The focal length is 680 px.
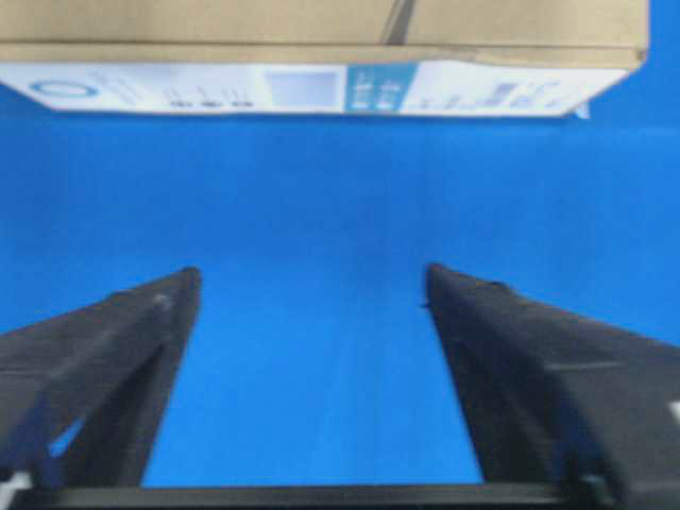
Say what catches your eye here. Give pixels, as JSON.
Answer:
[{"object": "box", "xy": [319, 28]}]

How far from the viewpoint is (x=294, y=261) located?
248mm

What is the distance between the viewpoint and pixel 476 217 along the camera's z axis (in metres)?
0.25

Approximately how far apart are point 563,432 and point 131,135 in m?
0.20

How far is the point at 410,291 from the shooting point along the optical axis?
247mm

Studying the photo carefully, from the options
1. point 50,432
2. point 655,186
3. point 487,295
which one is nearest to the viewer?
point 50,432

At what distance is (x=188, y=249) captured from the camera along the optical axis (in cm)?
24.8

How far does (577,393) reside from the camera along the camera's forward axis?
0.294 feet

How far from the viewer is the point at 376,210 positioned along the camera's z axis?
248mm

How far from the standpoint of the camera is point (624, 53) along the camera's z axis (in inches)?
7.19

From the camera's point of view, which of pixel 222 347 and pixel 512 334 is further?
pixel 222 347

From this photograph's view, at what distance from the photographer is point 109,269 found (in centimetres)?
24.7

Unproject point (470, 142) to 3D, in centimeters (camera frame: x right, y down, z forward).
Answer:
(5.2, -4.0, 24.8)

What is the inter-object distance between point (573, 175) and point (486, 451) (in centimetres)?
14.8

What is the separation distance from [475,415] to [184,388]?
141 mm

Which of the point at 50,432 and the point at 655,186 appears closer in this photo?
the point at 50,432

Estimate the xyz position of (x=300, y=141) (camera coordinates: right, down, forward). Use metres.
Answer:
(-0.010, -0.040, 0.249)
